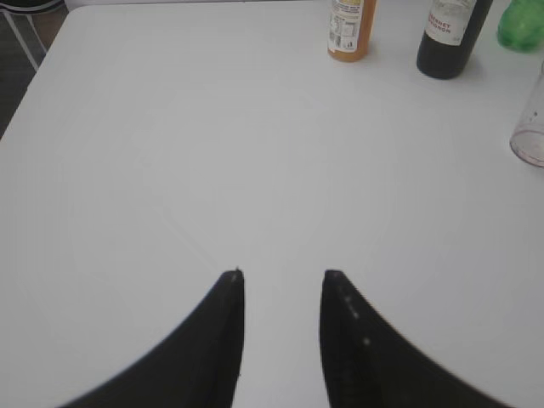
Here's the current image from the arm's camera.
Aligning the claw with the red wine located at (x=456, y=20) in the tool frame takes 189 mm to the right and 87 mm up.
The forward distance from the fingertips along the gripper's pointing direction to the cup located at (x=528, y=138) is 323 mm.
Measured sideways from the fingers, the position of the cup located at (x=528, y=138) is 255 mm to the right.
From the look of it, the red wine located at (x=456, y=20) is 450 mm from the camera.
